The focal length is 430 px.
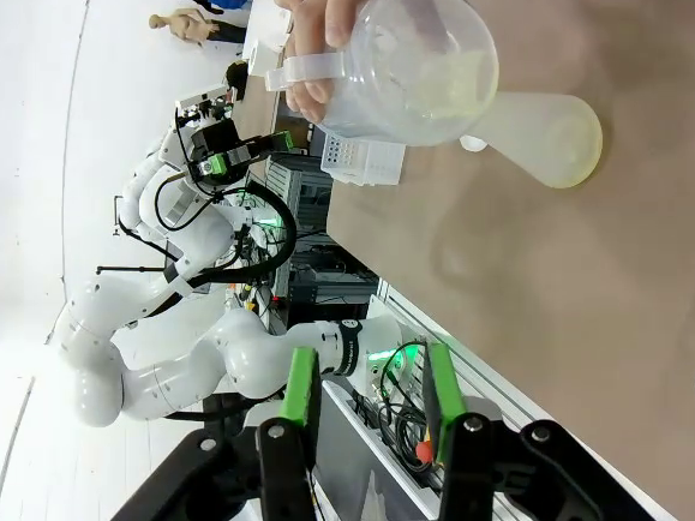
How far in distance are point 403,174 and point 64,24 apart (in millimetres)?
4003

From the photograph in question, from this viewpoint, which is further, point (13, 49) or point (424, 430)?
point (13, 49)

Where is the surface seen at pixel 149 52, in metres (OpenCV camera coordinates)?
(-1.845, -1.931, 3.420)

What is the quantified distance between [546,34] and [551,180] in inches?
7.89

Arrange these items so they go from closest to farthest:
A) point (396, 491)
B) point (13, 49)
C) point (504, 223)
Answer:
point (504, 223) → point (396, 491) → point (13, 49)

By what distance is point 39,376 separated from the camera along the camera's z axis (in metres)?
2.898

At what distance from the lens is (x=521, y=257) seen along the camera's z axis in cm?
49.3

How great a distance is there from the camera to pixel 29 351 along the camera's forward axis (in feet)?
10.250

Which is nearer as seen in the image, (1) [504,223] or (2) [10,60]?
(1) [504,223]

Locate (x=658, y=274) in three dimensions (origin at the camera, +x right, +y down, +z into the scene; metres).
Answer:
(0.287, 0.013, 0.329)

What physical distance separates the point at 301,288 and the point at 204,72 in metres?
2.782

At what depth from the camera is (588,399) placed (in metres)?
0.389

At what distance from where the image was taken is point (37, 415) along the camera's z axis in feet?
8.295

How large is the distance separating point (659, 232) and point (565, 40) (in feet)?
0.830

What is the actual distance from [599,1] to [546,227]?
0.905 feet

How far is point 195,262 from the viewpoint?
0.727 meters

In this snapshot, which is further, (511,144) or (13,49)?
(13,49)

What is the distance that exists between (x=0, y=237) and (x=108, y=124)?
157.0cm

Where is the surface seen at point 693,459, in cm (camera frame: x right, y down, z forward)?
(30.8, 17.8, 26.8)

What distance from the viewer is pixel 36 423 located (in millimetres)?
2463

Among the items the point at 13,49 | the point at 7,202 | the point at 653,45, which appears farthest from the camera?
the point at 7,202

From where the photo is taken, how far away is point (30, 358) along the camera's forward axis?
3.043m

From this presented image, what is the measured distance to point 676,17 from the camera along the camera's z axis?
285 millimetres
